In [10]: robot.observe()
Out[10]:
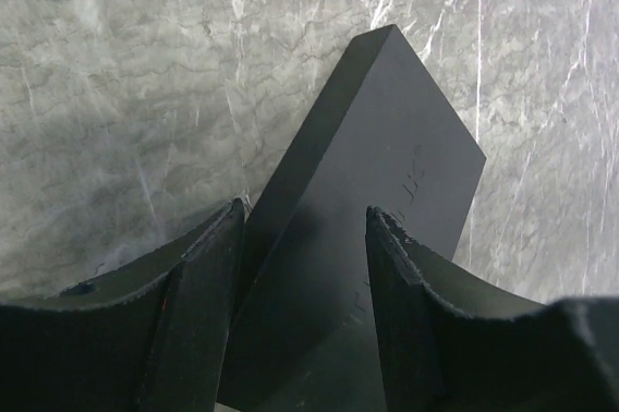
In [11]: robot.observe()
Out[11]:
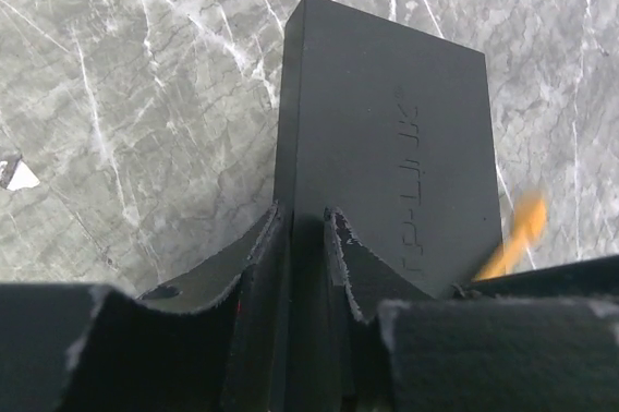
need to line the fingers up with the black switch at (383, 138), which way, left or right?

right

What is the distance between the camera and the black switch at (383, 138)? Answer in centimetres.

17.2 cm

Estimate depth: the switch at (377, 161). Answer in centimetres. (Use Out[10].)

17.9 cm

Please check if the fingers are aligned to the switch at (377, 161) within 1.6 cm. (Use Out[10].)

nope

